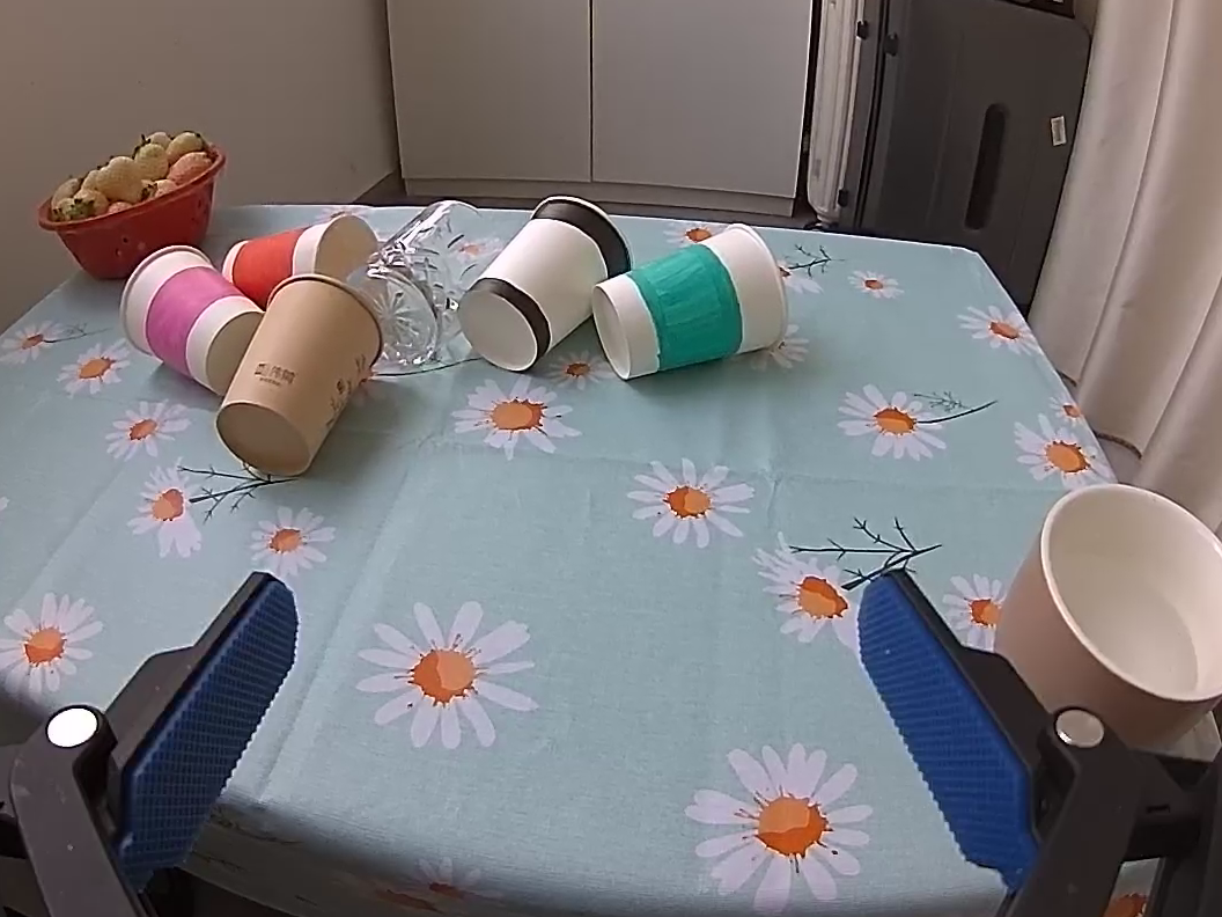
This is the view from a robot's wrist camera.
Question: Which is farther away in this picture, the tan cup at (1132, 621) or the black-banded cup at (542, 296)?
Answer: the black-banded cup

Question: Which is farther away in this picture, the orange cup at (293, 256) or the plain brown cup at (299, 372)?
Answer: the orange cup

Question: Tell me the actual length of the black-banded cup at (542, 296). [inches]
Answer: approx. 4.4 in

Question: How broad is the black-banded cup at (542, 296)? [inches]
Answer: approx. 2.4 in

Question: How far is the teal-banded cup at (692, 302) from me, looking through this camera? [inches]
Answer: approx. 14.4 in

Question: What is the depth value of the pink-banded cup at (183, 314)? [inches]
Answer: approx. 14.3 in

